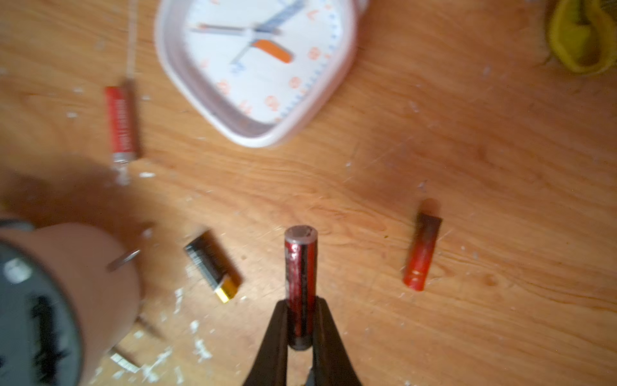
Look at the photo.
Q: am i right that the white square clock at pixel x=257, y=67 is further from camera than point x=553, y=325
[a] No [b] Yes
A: a
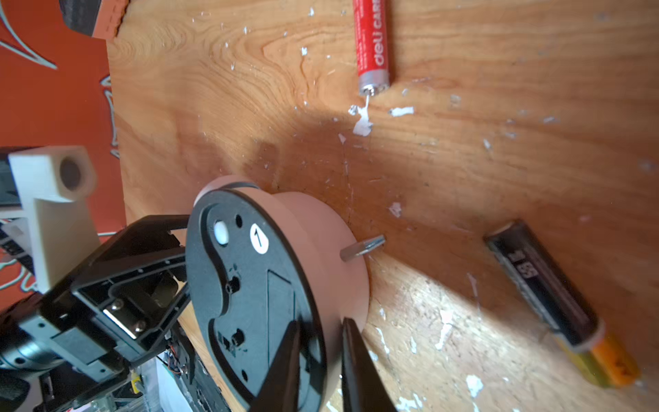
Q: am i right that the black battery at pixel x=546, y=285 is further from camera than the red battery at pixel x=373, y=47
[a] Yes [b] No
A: b
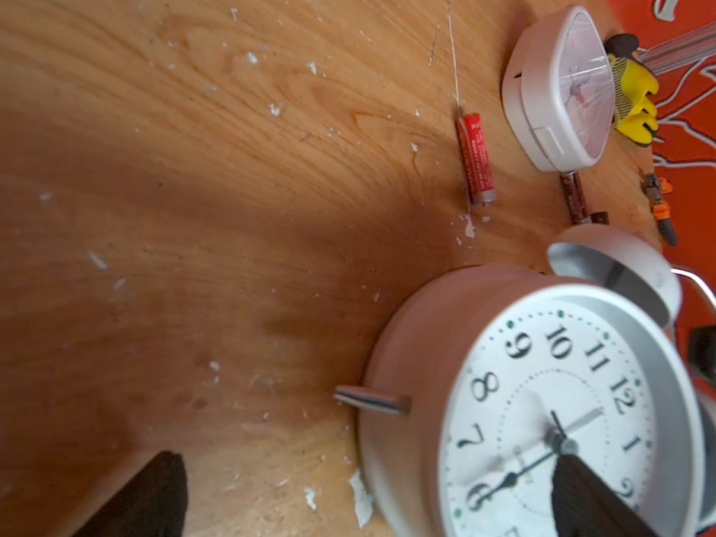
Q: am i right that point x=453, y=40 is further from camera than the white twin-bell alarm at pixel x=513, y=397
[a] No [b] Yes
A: b
